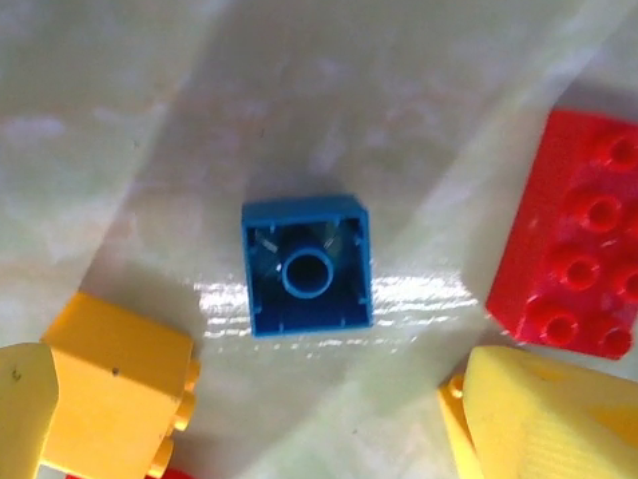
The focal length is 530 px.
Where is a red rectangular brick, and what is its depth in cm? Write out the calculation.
Position in the image: (594, 256)
Opposite edges: (554, 347), (629, 124)
Size in pixels = sqrt((629 - 554)^2 + (347 - 124)^2) = 235 px
True size: about 6.1 cm
Depth = focal length * true size / size in pixels = 530 * 6.1 / 235 = 13.8 cm
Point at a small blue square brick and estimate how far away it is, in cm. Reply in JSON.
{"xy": [306, 282], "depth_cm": 13.9}
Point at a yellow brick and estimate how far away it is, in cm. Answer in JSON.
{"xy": [119, 390], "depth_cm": 13.0}
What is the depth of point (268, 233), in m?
0.141
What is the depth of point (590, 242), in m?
0.138
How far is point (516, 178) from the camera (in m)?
0.153
